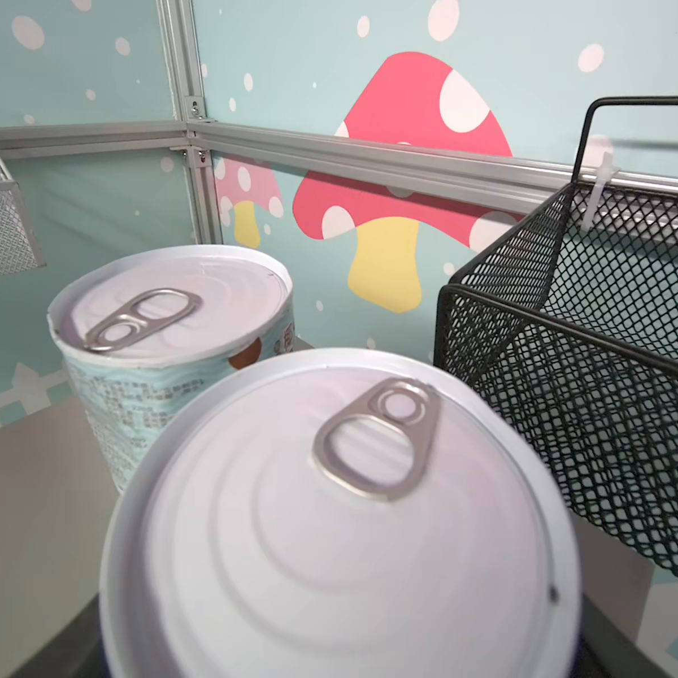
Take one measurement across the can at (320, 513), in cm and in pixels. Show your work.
Physical span ≈ 7.6 cm
Edges: (114, 513), (566, 513)
Span in the image = 566 - 114 = 452 px
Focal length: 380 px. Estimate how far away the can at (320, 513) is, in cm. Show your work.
Depth = focal length * physical span / span in the image = 380 * 7.6 / 452 = 6.4 cm
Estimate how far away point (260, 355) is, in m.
0.11
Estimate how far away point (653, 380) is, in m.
0.11
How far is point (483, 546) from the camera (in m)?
0.06
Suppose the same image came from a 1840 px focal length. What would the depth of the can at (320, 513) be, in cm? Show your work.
Depth = focal length * physical span / span in the image = 1840 * 7.6 / 452 = 30.9 cm
